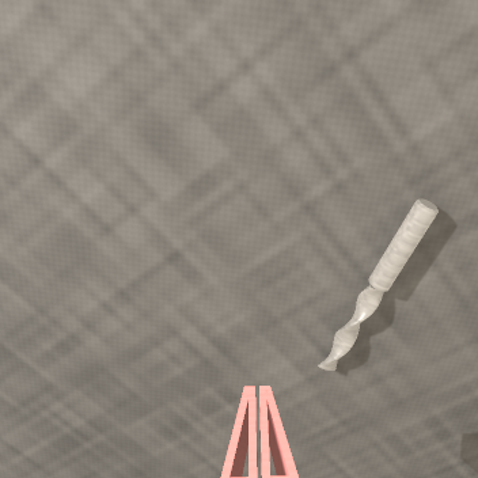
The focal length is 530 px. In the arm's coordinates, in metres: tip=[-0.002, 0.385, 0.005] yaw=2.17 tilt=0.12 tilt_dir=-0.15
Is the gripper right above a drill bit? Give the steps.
Drill bit: pixel (383, 277)
Spot straight below the gripper: (267, 277)
Gap right in the picture ≈ 0.037 m
Gap up in the picture ≈ 0.006 m
Picture right, in the arm's axes = (cos(yaw), sin(yaw)) = (cos(2.17), sin(2.17)) = (-0.564, 0.826)
Picture up, in the arm's axes = (-sin(yaw), cos(yaw)) = (-0.826, -0.564)
Move = gap right × picture right + gap up × picture up = 0.037 × (-0.564, 0.826) + 0.006 × (-0.826, -0.564) = (-0.026, 0.027) m
New position = tip + move = (-0.002, 0.385) + (-0.026, 0.027) = (-0.028, 0.412) m
Distance to move = √((-0.026)² + 0.027²) = 0.037 m
Lined up (within 0.02 m)? 0.037 ≥ 0.02, so no
